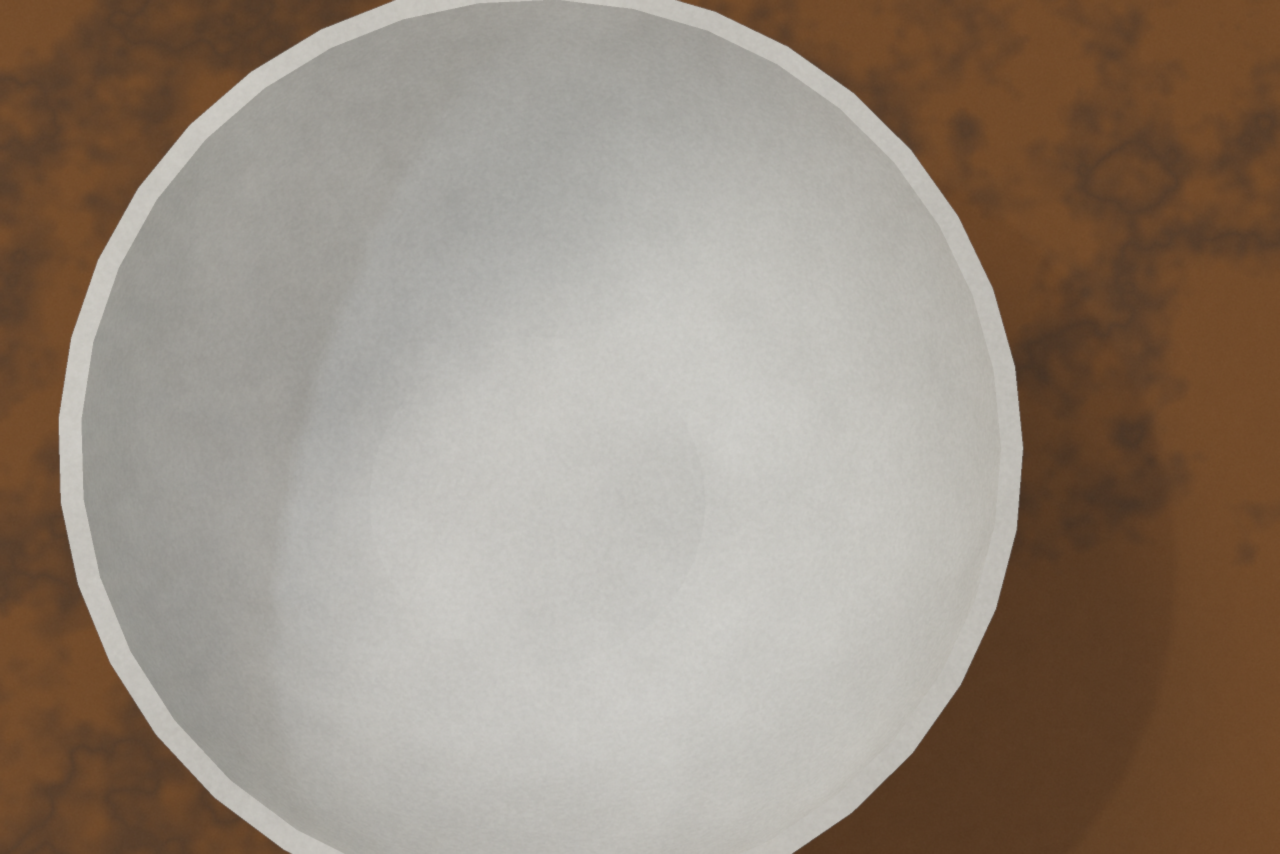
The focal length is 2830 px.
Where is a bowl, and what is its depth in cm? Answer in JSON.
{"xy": [540, 439], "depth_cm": 43.2}
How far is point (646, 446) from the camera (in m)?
0.432
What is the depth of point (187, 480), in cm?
41.1
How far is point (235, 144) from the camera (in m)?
0.398
